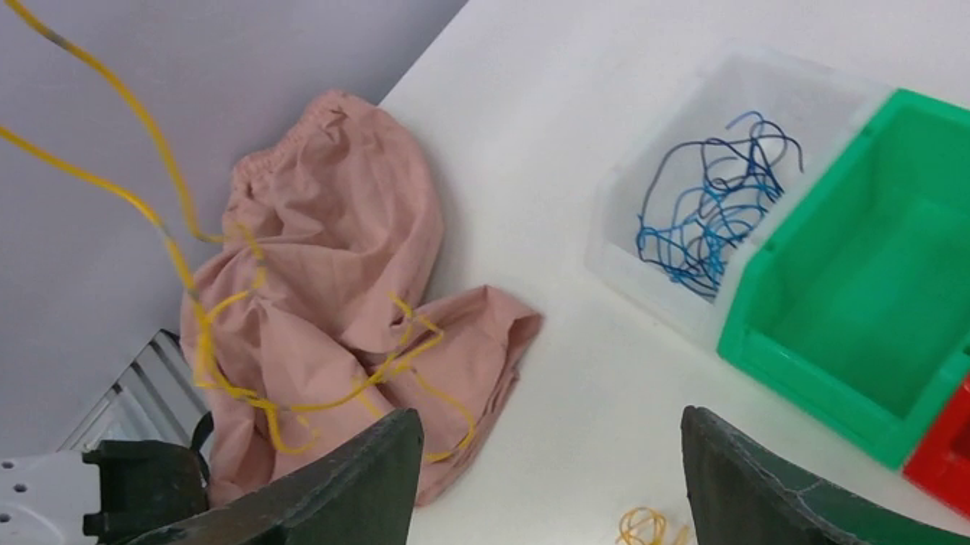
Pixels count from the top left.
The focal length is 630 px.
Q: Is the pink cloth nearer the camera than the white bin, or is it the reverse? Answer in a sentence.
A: Comparing the pink cloth with the white bin, the nearer to the camera is the white bin.
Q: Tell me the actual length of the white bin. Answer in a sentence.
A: Tip to tip, the white bin measures about 19 cm.
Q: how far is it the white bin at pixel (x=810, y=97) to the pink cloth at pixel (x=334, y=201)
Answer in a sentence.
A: The distance of the white bin at pixel (x=810, y=97) from the pink cloth at pixel (x=334, y=201) is about 43 cm.
